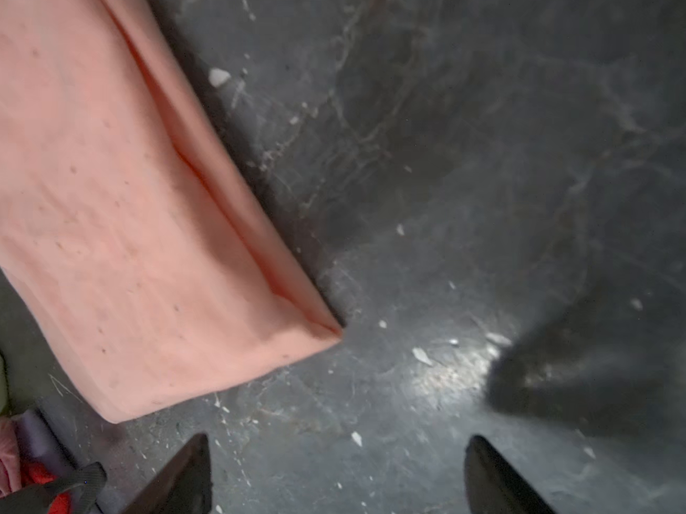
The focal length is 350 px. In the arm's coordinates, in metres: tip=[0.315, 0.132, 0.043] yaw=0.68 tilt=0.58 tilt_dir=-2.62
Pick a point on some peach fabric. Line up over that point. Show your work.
Peach fabric: pixel (47, 135)
Spot straight below the gripper: (383, 378)
Offset right in the image ≈ -0.130 m
Offset up in the image ≈ 0.069 m
Image right, in the arm's axes = (cos(yaw), sin(yaw)) = (cos(0.68), sin(0.68)) = (0.778, 0.629)
Image up, in the arm's axes = (-sin(yaw), cos(yaw)) = (-0.629, 0.778)
Move = offset right × image right + offset up × image up = -0.130 × (0.778, 0.629) + 0.069 × (-0.629, 0.778) = (-0.145, -0.028) m
Goal = tip + move = (0.315, 0.132) + (-0.145, -0.028) = (0.170, 0.104) m
Length of the move = √((-0.145)² + (-0.028)²) = 0.148 m
Lined up already (within 0.02 m)? 0.148 ≥ 0.02, so no
